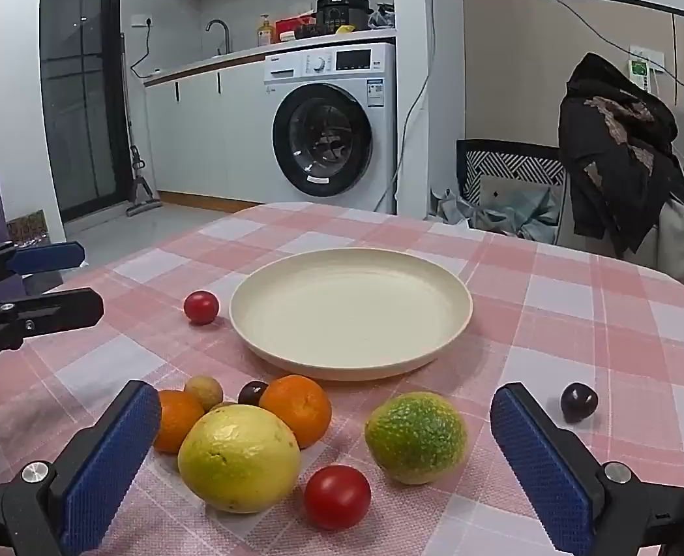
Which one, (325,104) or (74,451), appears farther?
(325,104)

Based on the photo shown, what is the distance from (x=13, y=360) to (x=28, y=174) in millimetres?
1640

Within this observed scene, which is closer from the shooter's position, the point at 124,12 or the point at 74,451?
the point at 74,451

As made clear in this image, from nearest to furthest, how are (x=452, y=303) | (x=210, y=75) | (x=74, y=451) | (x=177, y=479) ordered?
(x=74, y=451), (x=177, y=479), (x=452, y=303), (x=210, y=75)

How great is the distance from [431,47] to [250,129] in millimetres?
1129

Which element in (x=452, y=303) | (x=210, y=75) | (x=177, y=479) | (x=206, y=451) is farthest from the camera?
(x=210, y=75)

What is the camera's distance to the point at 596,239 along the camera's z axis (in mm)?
1060

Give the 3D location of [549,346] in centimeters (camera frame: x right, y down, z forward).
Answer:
(17.9, 5.9, 30.9)

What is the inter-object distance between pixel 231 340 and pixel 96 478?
271 millimetres

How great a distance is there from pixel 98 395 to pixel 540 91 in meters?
2.421

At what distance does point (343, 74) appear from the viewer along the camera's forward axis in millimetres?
1630

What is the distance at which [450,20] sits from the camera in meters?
1.705

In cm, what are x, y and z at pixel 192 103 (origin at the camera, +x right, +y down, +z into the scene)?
(-98.2, -115.9, 233.5)

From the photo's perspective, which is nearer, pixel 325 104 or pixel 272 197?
pixel 325 104

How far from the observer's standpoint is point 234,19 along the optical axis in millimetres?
2786

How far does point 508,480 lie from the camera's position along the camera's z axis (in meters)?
0.193

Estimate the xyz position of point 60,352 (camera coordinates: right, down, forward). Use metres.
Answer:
(-0.263, 0.070, 0.302)

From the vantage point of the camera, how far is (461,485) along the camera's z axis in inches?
7.70

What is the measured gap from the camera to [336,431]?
0.239 metres

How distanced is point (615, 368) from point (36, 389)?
486 mm

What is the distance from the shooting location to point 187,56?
9.421 ft

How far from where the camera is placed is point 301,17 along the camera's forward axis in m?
2.274

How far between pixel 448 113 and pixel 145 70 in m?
2.350
